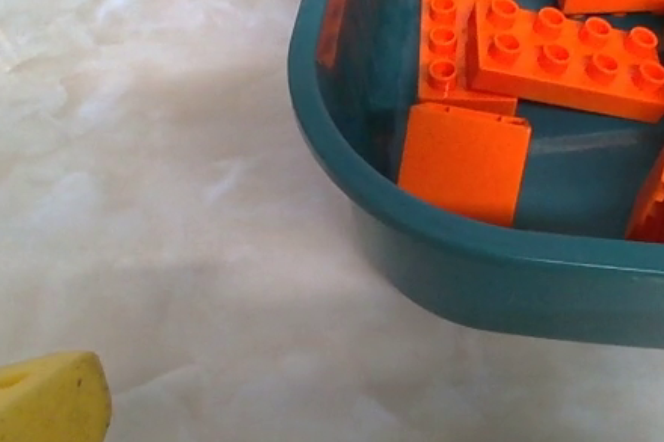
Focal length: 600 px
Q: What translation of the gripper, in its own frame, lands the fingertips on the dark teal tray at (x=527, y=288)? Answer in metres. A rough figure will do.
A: right by 0.02 / up by 0.00 / forward by 0.02
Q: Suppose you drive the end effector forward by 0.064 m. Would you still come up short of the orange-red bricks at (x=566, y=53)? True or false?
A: true
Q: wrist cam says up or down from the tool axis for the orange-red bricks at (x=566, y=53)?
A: up
